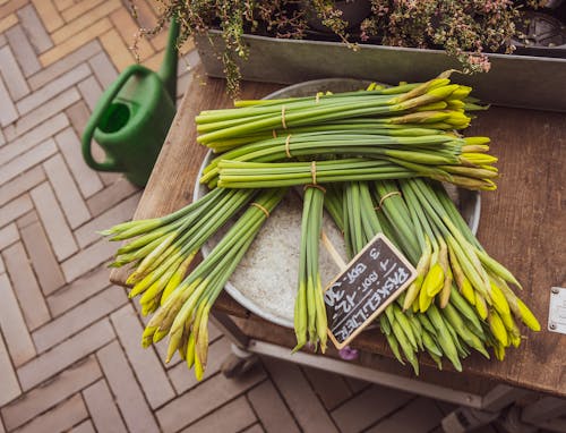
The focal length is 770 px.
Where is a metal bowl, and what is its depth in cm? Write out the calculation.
Position in the image: (284, 235)
Edge pixels: (237, 300), (366, 83)
Span in the image = sqrt((366 - 237)^2 + (300 - 83)^2) = 252 px
Real span: about 31.0 cm
Depth = focal length * real span / span in the image = 770 * 31.0 / 252 = 94.7 cm
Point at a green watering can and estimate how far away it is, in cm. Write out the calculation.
Position in the image: (135, 117)
Edge pixels: (109, 170), (178, 24)
Span in the image = sqrt((178 - 109)^2 + (170 - 24)^2) = 161 px
Real span: about 29.2 cm
Depth = focal length * real span / span in the image = 770 * 29.2 / 161 = 139.7 cm
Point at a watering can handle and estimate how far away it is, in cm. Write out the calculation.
Position in the image: (99, 116)
Edge pixels: (89, 166), (131, 65)
Span in the image = sqrt((131 - 89)^2 + (166 - 65)^2) = 109 px
Real span: about 18.3 cm
Depth = focal length * real span / span in the image = 770 * 18.3 / 109 = 129.3 cm
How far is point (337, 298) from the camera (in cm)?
88.2
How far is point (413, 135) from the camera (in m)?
0.896
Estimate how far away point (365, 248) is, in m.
0.879
